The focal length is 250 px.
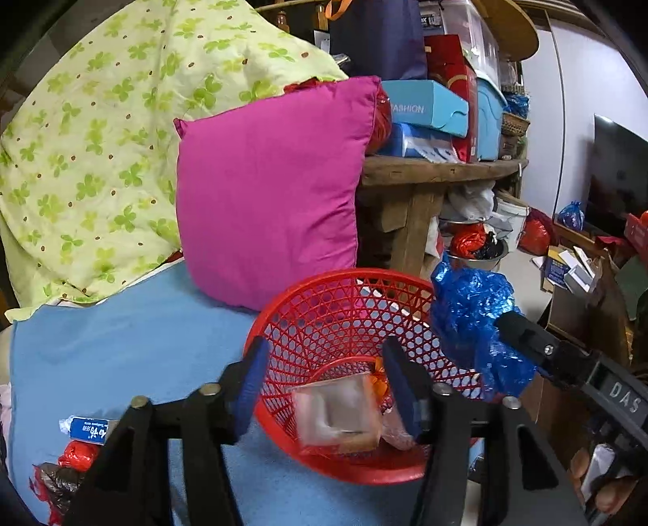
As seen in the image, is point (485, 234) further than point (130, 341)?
Yes

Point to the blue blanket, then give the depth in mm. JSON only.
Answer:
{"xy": [121, 344], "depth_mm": 366}

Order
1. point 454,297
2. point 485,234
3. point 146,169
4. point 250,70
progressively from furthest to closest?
point 485,234 > point 146,169 > point 250,70 > point 454,297

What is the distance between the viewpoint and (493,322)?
0.123 m

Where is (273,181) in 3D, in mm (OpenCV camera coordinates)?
(-62, -121, 291)

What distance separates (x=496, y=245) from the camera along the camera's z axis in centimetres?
108.9

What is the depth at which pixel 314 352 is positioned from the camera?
0.322 m

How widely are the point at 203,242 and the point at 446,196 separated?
3.442 ft

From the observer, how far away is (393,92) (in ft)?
1.390

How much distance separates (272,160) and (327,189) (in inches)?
3.17

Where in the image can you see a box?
[338, 412]

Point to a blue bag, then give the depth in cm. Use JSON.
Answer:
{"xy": [474, 316], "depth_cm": 13.4}

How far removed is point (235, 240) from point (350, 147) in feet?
0.661

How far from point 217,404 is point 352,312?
0.265 m

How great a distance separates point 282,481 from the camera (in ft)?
0.667

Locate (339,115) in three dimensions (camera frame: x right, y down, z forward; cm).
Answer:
(1.9, -19.3, 25.0)

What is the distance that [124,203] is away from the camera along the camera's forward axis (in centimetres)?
64.2

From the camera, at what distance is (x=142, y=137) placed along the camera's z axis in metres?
0.610

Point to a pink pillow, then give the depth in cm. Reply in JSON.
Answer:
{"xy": [271, 194], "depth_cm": 29.7}

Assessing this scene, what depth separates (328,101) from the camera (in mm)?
248

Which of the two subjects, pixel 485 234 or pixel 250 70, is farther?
pixel 485 234

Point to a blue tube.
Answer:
(87, 429)
